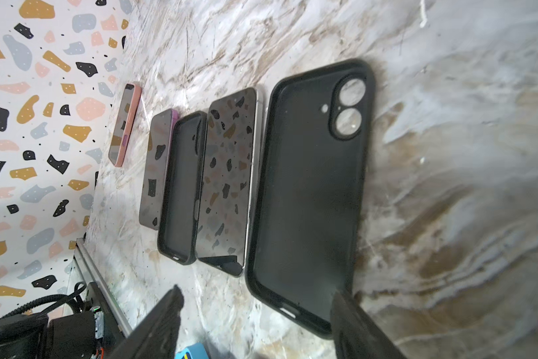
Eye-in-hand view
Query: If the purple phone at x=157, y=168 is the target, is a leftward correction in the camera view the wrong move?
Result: No.
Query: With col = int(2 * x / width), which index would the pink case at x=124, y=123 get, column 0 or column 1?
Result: Column 0.
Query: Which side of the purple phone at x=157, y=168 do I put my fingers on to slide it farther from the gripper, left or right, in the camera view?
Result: Right.
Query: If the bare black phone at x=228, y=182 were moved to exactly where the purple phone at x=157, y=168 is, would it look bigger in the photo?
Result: No.
